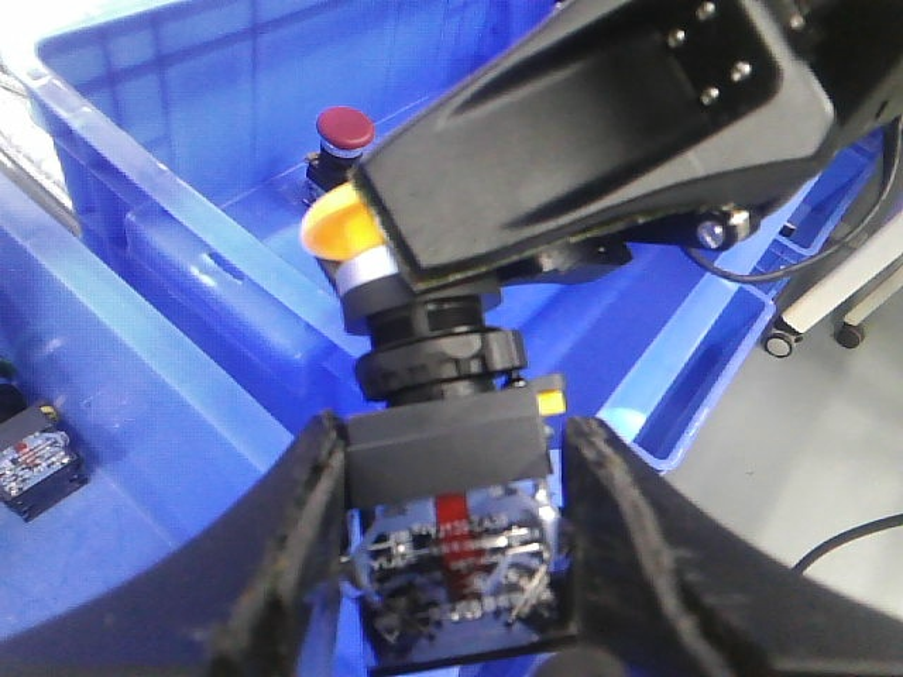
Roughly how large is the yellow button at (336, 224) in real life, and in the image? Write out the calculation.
Physical span ≈ 1.1 cm
Endpoints: (322, 196), (352, 256)
Apparent span = √((352 − 322)² + (256 − 196)²) = 67 px
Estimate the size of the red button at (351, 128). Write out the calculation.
Physical span ≈ 3.7 cm
Endpoints: (318, 128), (374, 128)
Apparent span = 374 − 318 = 56 px
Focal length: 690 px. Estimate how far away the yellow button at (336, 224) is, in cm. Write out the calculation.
Depth = focal length × physical span / apparent span = 690 × 1.1 / 67 = 11.3 cm
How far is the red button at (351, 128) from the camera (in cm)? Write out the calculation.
Depth = focal length × physical span / apparent span = 690 × 3.7 / 56 = 45.6 cm
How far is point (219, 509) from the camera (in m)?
0.268
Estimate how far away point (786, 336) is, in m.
1.628
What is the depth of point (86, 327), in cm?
25.1
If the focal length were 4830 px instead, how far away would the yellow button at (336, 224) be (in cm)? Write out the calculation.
Depth = focal length × physical span / apparent span = 4830 × 1.1 / 67 = 79.3 cm
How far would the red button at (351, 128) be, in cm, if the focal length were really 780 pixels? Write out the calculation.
Depth = focal length × physical span / apparent span = 780 × 3.7 / 56 = 51.5 cm
